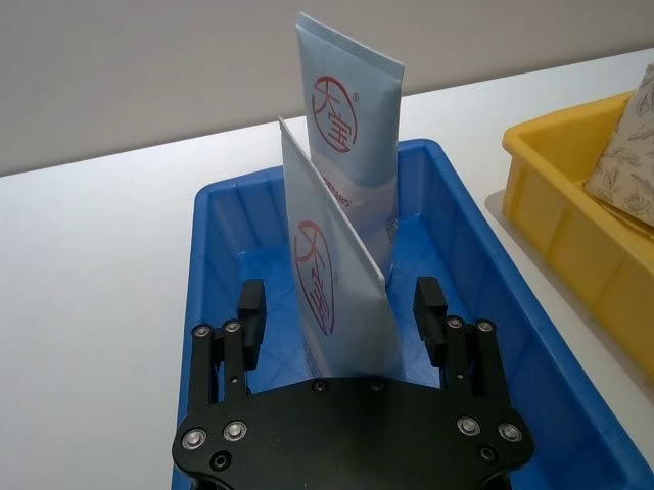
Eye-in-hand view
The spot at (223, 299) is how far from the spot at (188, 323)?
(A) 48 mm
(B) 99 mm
A
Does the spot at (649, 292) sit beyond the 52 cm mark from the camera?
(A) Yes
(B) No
B
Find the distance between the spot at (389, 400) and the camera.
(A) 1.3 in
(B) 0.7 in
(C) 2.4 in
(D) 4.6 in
D
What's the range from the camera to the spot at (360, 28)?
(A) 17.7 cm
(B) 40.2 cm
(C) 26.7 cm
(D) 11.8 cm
B
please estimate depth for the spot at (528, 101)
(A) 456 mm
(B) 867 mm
A
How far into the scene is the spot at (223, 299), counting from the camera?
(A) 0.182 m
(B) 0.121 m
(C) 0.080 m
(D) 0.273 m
D
